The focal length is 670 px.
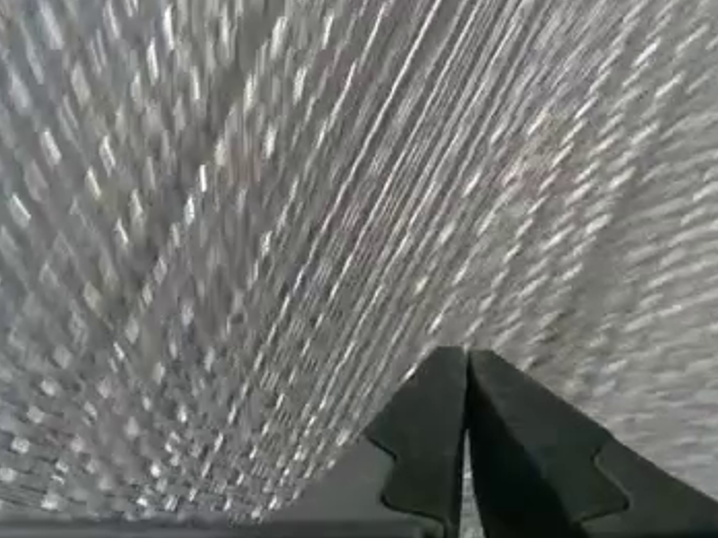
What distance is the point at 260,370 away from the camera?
0.123 meters

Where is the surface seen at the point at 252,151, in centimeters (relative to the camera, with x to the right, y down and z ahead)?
(-1.8, -2.0, 11.4)

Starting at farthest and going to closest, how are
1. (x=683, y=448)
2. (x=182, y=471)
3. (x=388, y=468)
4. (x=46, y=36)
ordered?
(x=683, y=448) > (x=182, y=471) > (x=46, y=36) > (x=388, y=468)

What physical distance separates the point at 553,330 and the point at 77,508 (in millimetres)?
97

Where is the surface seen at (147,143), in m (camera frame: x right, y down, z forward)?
(-0.034, -0.020, 0.109)

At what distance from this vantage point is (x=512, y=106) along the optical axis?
0.410 feet

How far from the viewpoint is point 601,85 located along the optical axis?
0.129 meters

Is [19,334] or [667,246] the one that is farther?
[667,246]

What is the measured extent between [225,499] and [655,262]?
3.99 inches

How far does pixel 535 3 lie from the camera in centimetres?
12.2

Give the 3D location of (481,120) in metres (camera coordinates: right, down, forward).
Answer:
(0.023, -0.028, 0.124)

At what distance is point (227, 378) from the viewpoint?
0.121m

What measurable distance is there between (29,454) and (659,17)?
142 mm

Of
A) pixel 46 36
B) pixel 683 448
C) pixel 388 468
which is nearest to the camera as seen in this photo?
pixel 388 468

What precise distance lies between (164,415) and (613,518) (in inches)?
3.37

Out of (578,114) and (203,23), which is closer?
(203,23)

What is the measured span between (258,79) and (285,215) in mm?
23

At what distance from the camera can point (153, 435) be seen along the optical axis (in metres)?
0.120

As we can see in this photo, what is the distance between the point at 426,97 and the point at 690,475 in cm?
11.4

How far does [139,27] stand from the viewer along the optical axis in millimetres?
105

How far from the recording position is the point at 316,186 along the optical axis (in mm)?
118

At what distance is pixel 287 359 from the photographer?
0.124 m

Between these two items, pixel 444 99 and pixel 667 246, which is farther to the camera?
pixel 667 246
